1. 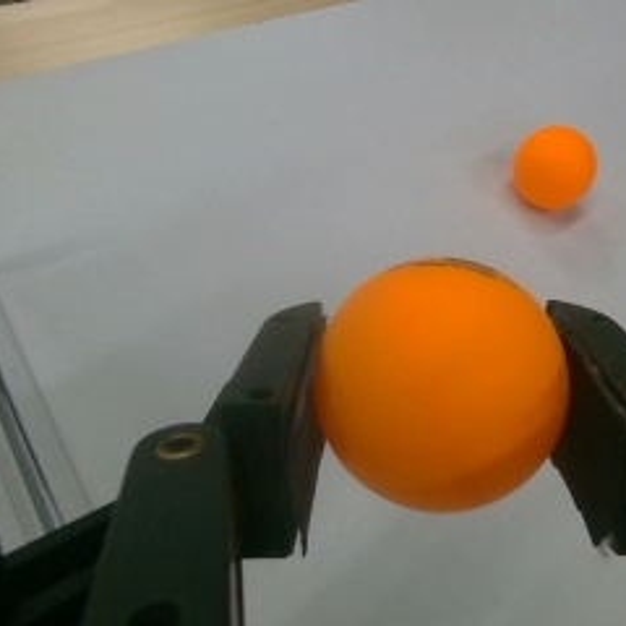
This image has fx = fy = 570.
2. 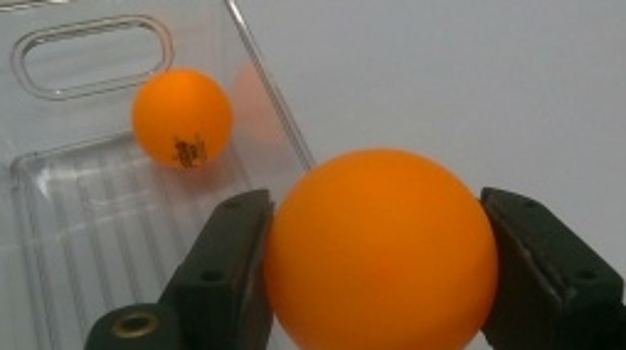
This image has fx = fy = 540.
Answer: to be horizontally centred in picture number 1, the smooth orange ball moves left.
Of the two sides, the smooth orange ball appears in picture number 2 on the left.
